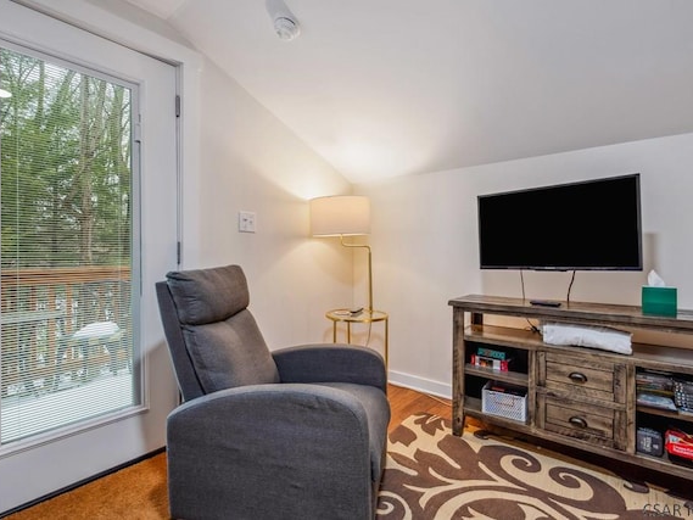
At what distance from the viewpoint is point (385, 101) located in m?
2.08

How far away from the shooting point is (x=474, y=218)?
2418 millimetres

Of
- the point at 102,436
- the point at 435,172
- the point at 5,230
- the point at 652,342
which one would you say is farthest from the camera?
the point at 435,172

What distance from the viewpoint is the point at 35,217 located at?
1421 mm

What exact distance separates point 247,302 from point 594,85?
195 centimetres

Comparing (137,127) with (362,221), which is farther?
(362,221)

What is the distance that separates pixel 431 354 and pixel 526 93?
174 cm

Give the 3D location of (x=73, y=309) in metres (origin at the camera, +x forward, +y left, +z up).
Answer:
(1.53, 1.19, -0.22)

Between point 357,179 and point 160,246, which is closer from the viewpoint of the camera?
point 160,246

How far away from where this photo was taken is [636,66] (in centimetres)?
161

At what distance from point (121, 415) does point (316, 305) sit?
137 centimetres

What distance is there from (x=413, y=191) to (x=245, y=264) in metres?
1.33

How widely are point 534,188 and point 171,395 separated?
2.27 metres

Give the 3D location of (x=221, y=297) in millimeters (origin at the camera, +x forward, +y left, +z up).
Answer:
(1532, 540, -162)

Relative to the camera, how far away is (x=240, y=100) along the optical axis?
2.13 meters

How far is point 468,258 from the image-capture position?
2.44 meters

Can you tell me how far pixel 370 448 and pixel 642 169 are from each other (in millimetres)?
1950

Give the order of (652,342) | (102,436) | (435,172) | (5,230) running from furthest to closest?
(435,172), (652,342), (102,436), (5,230)

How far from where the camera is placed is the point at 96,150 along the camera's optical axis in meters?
1.60

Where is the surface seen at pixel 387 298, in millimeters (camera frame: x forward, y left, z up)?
(2851, -320, -305)

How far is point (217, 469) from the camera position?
3.96ft

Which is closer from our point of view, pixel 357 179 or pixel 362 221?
pixel 362 221

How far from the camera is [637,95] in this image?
1724 mm
